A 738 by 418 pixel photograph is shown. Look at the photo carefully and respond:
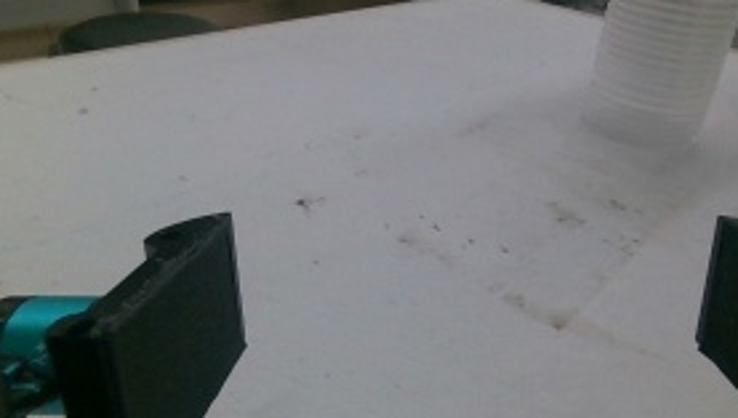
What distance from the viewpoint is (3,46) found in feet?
5.537

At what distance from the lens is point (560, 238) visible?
239 mm

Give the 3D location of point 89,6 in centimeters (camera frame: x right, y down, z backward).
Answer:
(-76.8, -55.7, -169.3)

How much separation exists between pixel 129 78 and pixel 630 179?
0.304 meters

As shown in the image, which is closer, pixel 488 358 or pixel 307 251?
pixel 488 358

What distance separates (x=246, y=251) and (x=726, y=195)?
0.772 feet

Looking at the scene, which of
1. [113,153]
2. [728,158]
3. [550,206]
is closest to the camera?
[550,206]

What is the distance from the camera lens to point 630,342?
0.186 metres

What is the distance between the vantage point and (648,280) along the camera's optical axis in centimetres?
21.5

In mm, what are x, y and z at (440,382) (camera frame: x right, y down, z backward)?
(22, 52, -169)

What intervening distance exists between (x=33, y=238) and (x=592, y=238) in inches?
8.68

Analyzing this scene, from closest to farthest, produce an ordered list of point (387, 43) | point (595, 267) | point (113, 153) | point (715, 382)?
point (715, 382) < point (595, 267) < point (113, 153) < point (387, 43)

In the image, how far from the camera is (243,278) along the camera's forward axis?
0.210 metres

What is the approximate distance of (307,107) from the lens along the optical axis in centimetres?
35.2

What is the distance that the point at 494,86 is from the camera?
0.403 m

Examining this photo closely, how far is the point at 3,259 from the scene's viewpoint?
214mm

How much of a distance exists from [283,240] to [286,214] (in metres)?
0.020

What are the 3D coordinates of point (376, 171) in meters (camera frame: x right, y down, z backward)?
(0.004, -0.018, -0.284)

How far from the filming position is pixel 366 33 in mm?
505

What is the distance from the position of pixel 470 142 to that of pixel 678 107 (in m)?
0.117

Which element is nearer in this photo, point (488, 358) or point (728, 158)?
point (488, 358)

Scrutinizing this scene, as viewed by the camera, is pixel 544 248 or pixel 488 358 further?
pixel 544 248

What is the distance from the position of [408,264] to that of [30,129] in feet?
0.703
